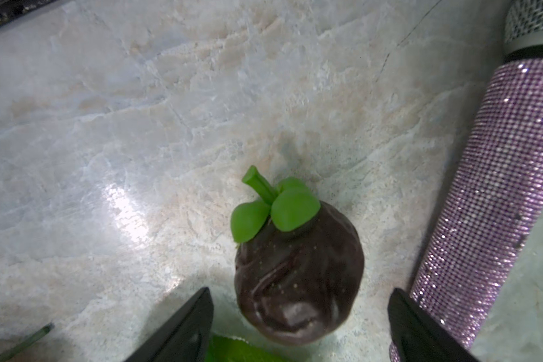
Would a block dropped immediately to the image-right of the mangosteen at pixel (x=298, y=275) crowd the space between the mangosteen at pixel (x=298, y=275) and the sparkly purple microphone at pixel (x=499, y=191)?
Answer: yes
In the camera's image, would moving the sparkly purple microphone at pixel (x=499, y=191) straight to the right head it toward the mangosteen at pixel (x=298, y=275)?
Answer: no
